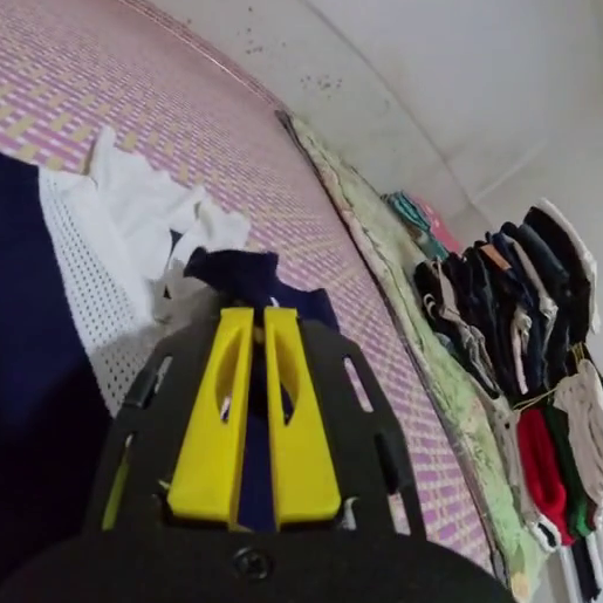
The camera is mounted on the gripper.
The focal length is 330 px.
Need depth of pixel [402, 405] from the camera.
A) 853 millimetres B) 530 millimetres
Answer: B
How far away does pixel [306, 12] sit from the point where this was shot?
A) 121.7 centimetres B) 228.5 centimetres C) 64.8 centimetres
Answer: A
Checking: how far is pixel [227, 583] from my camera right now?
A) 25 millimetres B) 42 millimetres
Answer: B
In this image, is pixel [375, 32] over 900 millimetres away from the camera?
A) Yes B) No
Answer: A
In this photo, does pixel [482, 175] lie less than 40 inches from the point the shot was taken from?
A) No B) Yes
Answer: A
